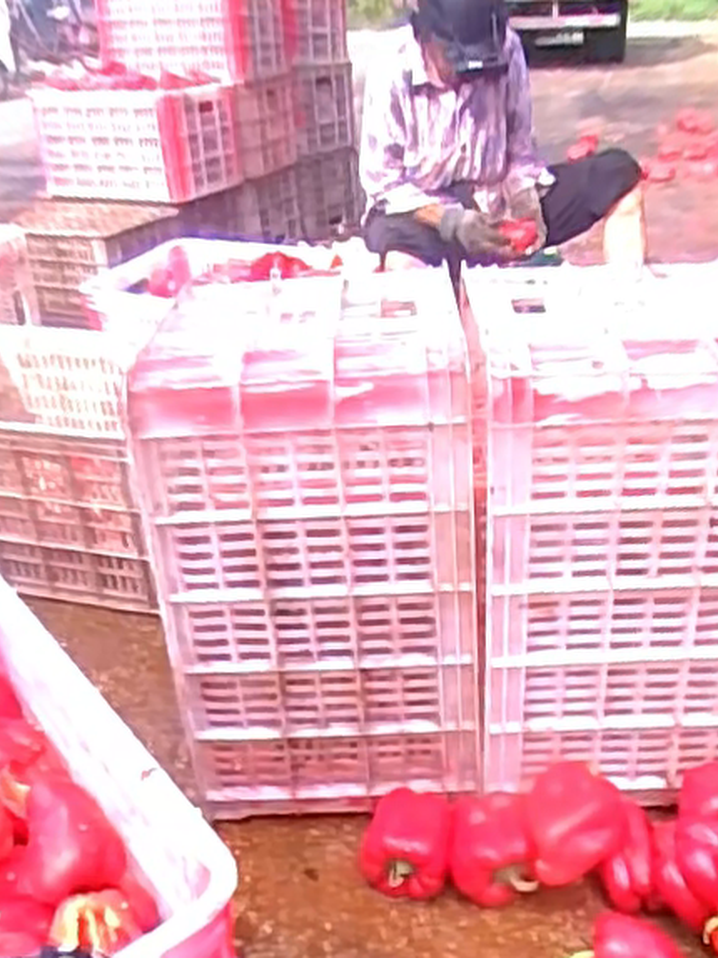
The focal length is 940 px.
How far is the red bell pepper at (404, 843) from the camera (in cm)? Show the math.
Endpoints: (404, 788), (405, 898)
True size: about 10.8 cm
Size in the image = sqrt((405 - 404)^2 + (898 - 788)^2) = 110 px
Depth = focal length * true size / size in the image = 940 * 10.8 / 110 = 92.3 cm
